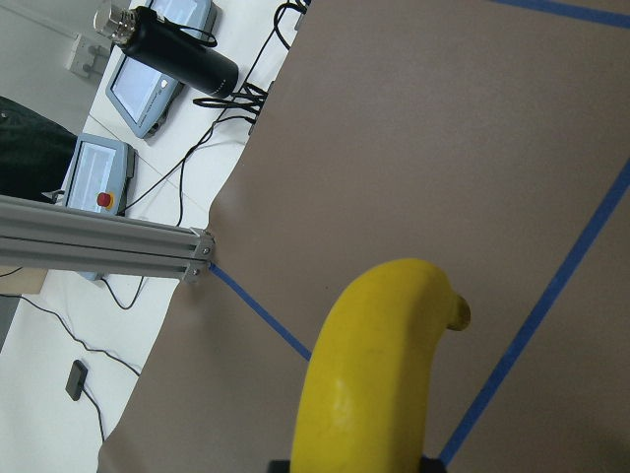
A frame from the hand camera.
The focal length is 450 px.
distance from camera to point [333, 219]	0.489 m
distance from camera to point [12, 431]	1.144 m
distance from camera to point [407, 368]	0.145 m
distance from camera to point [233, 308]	0.562 m
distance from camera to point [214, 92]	0.780 m
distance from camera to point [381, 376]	0.140 m
